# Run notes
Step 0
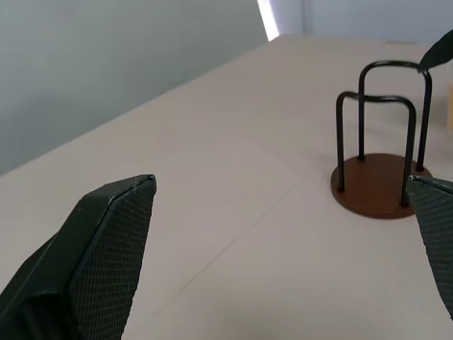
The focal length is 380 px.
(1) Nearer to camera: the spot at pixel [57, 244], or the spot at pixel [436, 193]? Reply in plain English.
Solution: Closer: the spot at pixel [57, 244]
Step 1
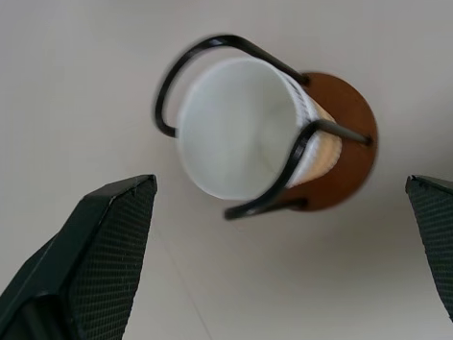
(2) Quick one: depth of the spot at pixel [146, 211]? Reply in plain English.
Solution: 97 millimeters.
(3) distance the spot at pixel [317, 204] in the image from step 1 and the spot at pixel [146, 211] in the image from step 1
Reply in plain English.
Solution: I'd say 192 millimeters.
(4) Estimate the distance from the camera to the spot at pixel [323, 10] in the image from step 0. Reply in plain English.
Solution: I'd say 922 millimeters.
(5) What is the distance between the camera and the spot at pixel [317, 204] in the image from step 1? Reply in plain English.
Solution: The camera is 269 millimeters from the spot at pixel [317, 204] in the image from step 1.
